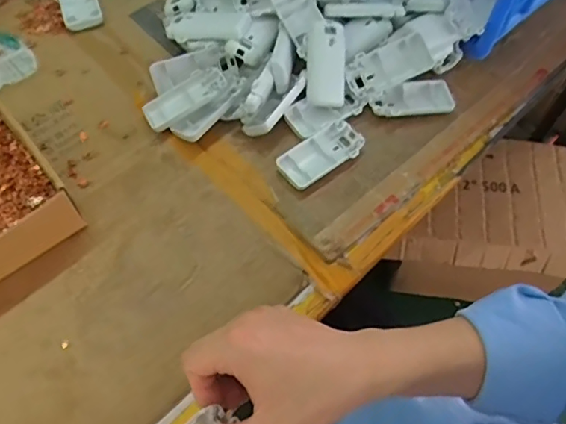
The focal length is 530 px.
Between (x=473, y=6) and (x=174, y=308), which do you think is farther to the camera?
(x=473, y=6)

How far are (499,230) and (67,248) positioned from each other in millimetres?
816

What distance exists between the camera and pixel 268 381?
1.050ft

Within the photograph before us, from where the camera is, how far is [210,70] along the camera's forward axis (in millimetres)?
582

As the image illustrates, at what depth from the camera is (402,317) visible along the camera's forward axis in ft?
4.31

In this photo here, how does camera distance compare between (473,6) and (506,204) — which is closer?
(473,6)

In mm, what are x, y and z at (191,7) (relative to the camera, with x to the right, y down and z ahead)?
(-107, -239, 616)

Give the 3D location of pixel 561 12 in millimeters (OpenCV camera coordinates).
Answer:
(345, -247, 653)

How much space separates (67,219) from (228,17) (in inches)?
10.90

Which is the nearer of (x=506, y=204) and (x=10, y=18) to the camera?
(x=10, y=18)

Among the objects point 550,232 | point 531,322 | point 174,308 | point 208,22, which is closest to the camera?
point 531,322

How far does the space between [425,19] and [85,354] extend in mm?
505

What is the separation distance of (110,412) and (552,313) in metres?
0.36

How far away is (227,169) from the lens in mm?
548

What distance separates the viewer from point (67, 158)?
0.56 metres

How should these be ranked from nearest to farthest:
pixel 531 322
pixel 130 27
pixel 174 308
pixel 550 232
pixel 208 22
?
pixel 531 322, pixel 174 308, pixel 208 22, pixel 130 27, pixel 550 232

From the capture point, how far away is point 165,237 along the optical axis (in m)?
0.51

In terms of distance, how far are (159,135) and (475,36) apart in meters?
0.37

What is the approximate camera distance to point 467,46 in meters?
0.62

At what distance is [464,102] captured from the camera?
1.963ft

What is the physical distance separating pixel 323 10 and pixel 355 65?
7.9cm

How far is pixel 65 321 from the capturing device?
18.85 inches

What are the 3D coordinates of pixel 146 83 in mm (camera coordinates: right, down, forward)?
(-154, -145, 597)
